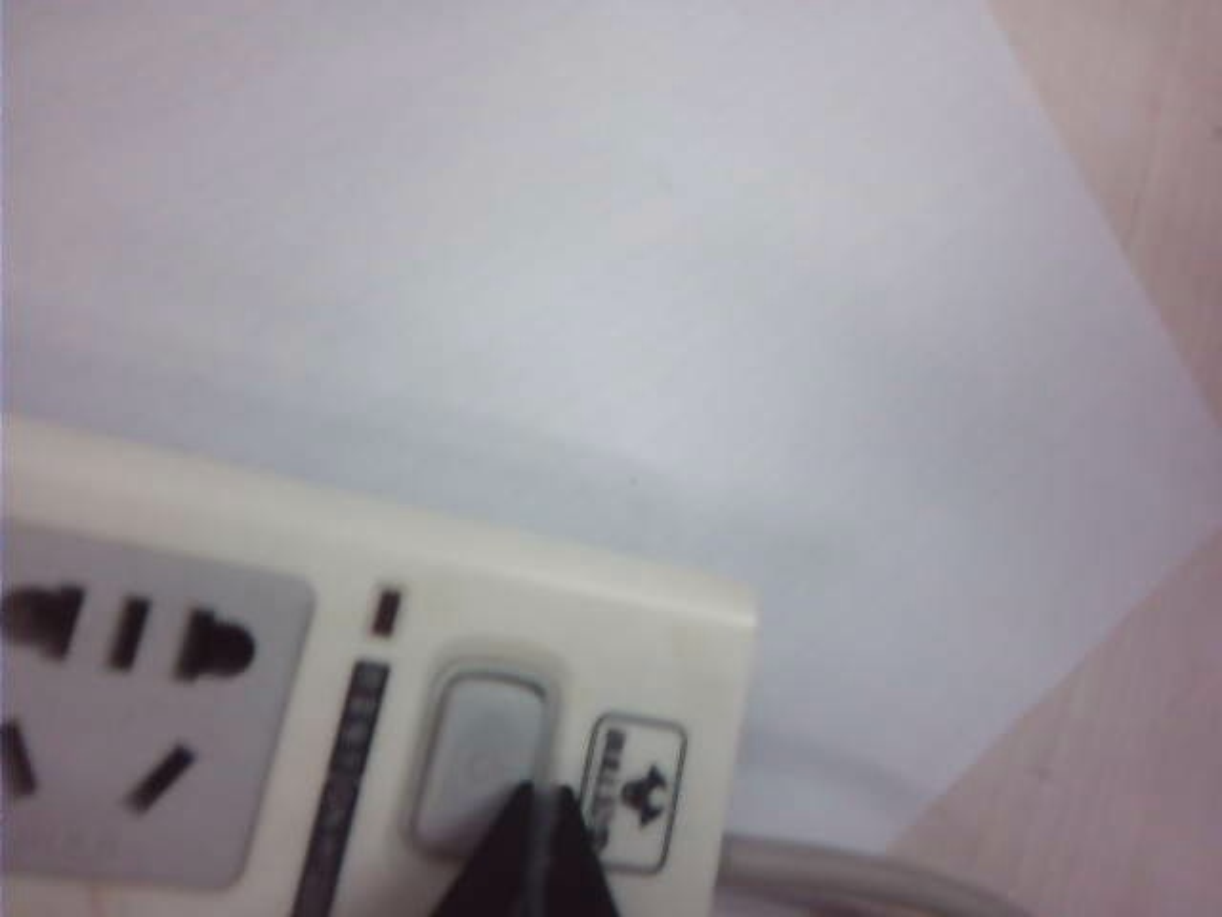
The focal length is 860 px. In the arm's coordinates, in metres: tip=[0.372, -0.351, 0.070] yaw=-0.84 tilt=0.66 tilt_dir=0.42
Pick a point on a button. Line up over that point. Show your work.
Button: pixel (482, 747)
Going straight down, the gripper lands at: (542, 808)
Gap right in the image ≈ -0.007 m
Gap up in the image ≈ 0.006 m
Image right, in the arm's axes = (cos(yaw), sin(yaw)) = (cos(-0.84), sin(-0.84)) = (0.667, -0.745)
Image up, in the arm's axes = (-sin(yaw), cos(yaw)) = (0.745, 0.667)
Move = gap right × image right + gap up × image up = -0.007 × (0.667, -0.745) + 0.006 × (0.745, 0.667) = (0.000, 0.009) m
New position = tip + move = (0.372, -0.351) + (0.000, 0.009) = (0.372, -0.342) m
Distance to move = √(0.000² + 0.009²) = 0.009 m
Already lined up (within 0.02 m)? 0.009 < 0.02, so yes
